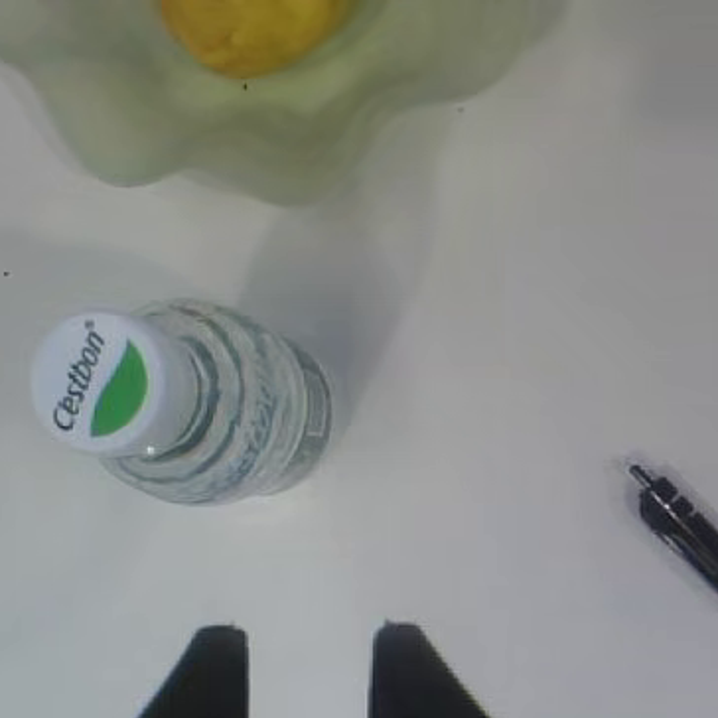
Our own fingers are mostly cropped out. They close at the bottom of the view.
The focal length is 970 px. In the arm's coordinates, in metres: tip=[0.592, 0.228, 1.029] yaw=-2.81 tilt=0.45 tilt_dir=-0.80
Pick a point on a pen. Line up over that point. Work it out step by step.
Pen: pixel (667, 511)
Where the gripper would land: (430, 548)
Error right in the image ~ 0.084 m
Error up in the image ~ 0.017 m
Image right, in the arm's axes = (cos(yaw), sin(yaw)) = (cos(-2.81), sin(-2.81)) = (-0.946, -0.326)
Image up, in the arm's axes = (-sin(yaw), cos(yaw)) = (0.326, -0.946)
Move = error right * image right + error up * image up = 0.084 * (-0.946, -0.326) + 0.017 * (0.326, -0.946) = (-0.074, -0.043) m
Goal = tip + move = (0.592, 0.228) + (-0.074, -0.043) = (0.518, 0.185) m
Length of the move = sqrt((-0.074)**2 + (-0.043)**2) = 0.086 m
Already lined up (within 0.02 m)? 0.086 >= 0.02, so no
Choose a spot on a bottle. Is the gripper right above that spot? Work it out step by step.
Bottle: pixel (202, 409)
Where the gripper would land: (430, 548)
Error right in the image ~ -0.044 m
Error up in the image ~ 0.042 m
Image right, in the arm's axes = (cos(yaw), sin(yaw)) = (cos(-2.81), sin(-2.81)) = (-0.946, -0.326)
Image up, in the arm's axes = (-sin(yaw), cos(yaw)) = (0.326, -0.946)
Move = error right * image right + error up * image up = -0.044 * (-0.946, -0.326) + 0.042 * (0.326, -0.946) = (0.055, -0.025) m
Goal = tip + move = (0.592, 0.228) + (0.055, -0.025) = (0.647, 0.203) m
Length of the move = sqrt(0.055**2 + (-0.025)**2) = 0.060 m
Lined up (within 0.02 m)? 0.060 >= 0.02, so no
